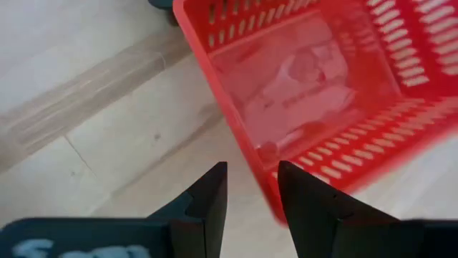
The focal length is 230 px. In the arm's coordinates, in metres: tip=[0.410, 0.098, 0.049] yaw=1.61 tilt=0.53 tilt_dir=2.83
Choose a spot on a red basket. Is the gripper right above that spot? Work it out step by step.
Red basket: at (331, 71)
Where the gripper would land: (251, 169)
Error right in the image ≈ 0.076 m
Error up in the image ≈ 0.071 m
Image right, in the arm's axes = (cos(yaw), sin(yaw)) = (cos(1.61), sin(1.61)) = (-0.039, 0.999)
Image up, in the arm's axes = (-sin(yaw), cos(yaw)) = (-0.999, -0.039)
Move = error right × image right + error up × image up = 0.076 × (-0.039, 0.999) + 0.071 × (-0.999, -0.039) = (-0.074, 0.073) m
Goal = tip + move = (0.410, 0.098) + (-0.074, 0.073) = (0.336, 0.171) m
Distance to move = √((-0.074)² + 0.073²) = 0.104 m
Lined up (within 0.02 m)? 0.104 ≥ 0.02, so no
